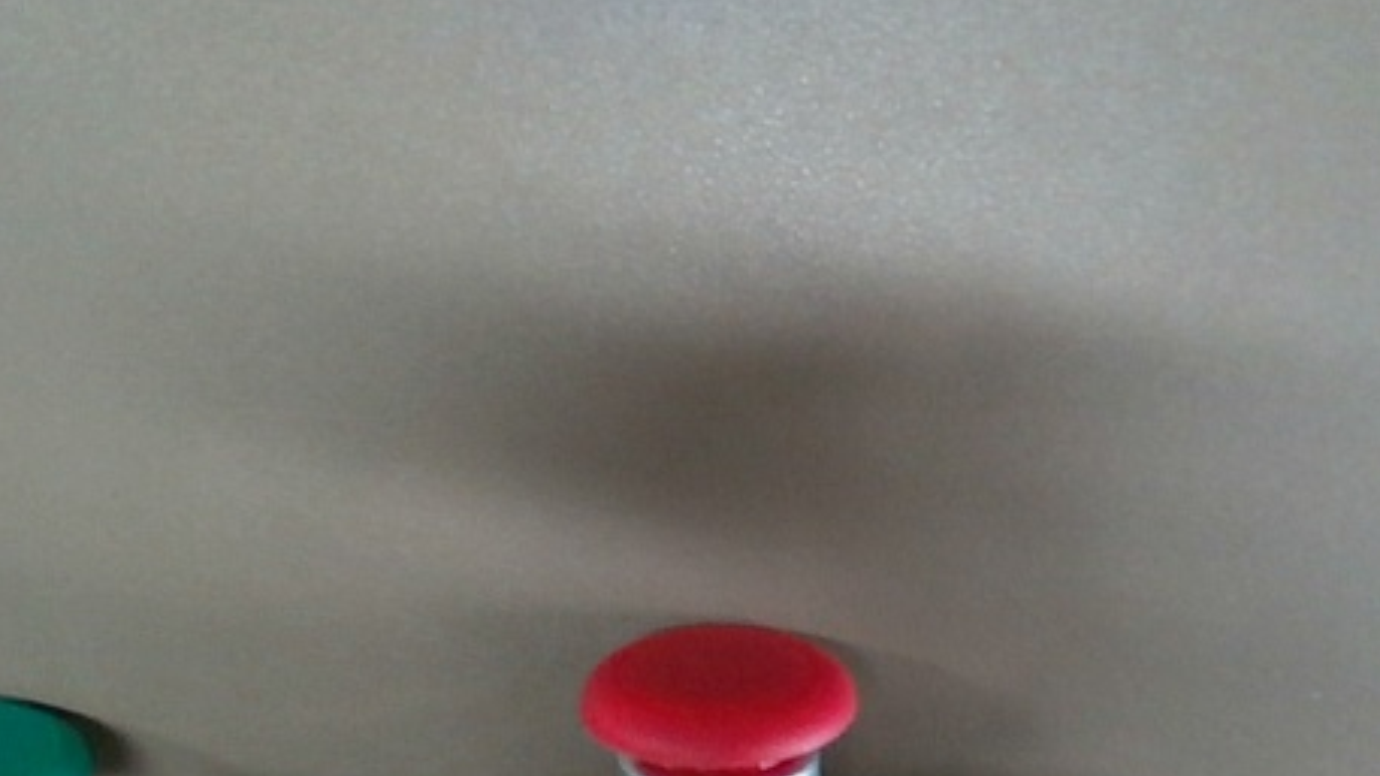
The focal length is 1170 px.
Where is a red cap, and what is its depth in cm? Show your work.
Position in the image: (720, 708)
Endpoints: (581, 709), (856, 709)
Size in the image = 856 - 581 = 275 px
Real size: about 3.8 cm
Distance from the camera = focal length * real size / size in the image = 1170 * 3.8 / 275 = 16.2 cm
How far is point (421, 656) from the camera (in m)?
0.186
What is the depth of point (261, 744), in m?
0.191
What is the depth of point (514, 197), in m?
0.168
